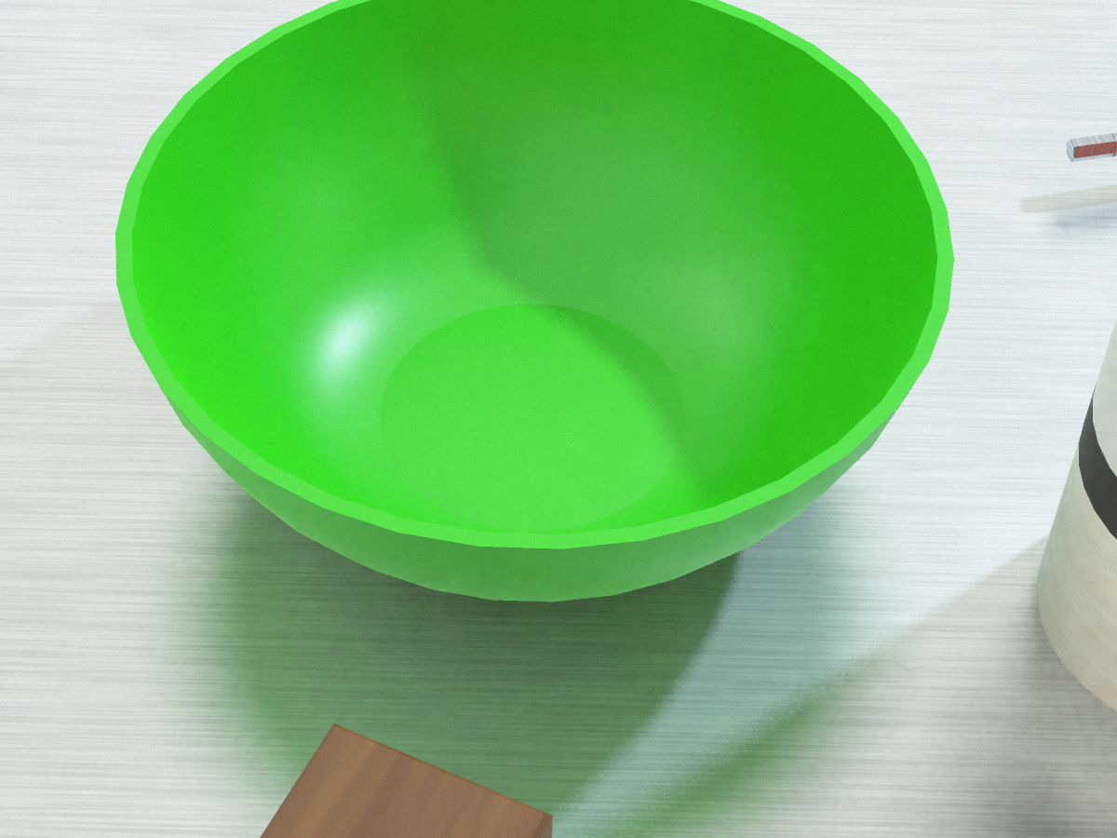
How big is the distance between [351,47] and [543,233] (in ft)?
0.19

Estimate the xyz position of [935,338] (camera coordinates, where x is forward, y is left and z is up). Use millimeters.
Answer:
(373, -67, 14)

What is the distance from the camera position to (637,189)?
0.45 metres

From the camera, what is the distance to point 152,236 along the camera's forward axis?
1.300 ft

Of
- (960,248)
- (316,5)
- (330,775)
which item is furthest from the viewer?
(316,5)

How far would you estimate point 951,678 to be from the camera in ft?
1.29

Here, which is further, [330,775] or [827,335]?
[827,335]

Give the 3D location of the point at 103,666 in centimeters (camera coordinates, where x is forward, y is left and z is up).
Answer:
(39.2, 8.4, -4.6)

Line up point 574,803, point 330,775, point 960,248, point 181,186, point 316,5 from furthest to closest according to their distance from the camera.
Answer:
point 316,5 → point 960,248 → point 181,186 → point 574,803 → point 330,775

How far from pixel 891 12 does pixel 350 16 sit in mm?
158

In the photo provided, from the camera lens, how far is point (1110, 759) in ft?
1.26

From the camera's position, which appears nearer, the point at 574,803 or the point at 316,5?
the point at 574,803

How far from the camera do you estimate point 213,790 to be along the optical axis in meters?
0.38

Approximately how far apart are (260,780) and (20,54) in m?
0.22

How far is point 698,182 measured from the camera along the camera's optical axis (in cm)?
44.9

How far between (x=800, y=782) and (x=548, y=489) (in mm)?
79

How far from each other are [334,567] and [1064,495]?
13.9cm

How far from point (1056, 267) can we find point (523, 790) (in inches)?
7.03

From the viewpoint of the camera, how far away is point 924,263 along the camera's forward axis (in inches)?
15.46

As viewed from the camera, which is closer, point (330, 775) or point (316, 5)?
point (330, 775)

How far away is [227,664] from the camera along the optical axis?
393 millimetres

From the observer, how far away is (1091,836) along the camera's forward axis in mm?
372

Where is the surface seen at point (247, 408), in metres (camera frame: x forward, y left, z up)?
(0.407, 0.060, 0.002)
